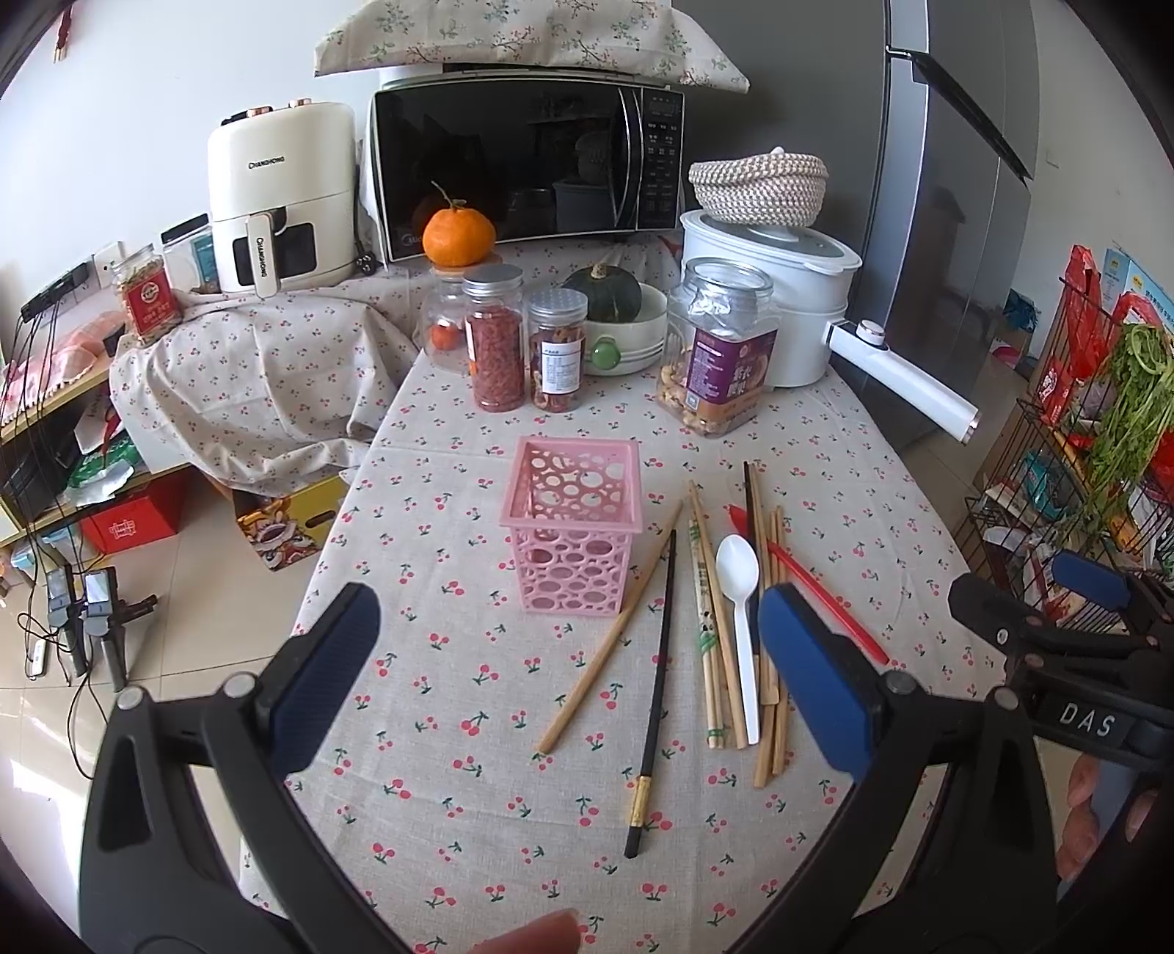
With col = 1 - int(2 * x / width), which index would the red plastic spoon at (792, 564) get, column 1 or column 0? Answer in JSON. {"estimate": "column 0"}
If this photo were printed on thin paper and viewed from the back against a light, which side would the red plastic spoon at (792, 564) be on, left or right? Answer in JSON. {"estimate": "left"}
